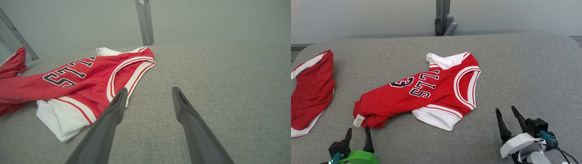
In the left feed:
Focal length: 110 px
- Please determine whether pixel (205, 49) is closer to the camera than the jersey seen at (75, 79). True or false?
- false
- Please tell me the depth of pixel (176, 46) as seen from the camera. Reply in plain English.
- By my estimate, pixel (176, 46) is 35.0 cm from the camera.
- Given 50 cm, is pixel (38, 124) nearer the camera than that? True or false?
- true
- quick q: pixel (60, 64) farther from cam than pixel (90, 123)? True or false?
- true
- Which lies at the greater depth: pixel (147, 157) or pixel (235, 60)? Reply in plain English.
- Between pixel (235, 60) and pixel (147, 157), the one that lies farther from the camera is pixel (235, 60).
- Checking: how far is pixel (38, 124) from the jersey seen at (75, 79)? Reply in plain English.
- The distance of pixel (38, 124) from the jersey seen at (75, 79) is about 10.8 cm.
